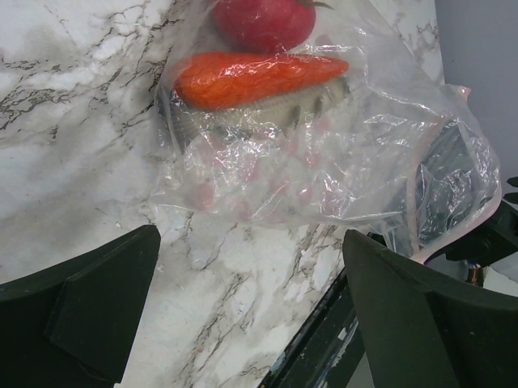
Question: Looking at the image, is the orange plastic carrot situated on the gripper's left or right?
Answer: left

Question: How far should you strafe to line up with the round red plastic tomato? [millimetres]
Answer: right by 7 mm

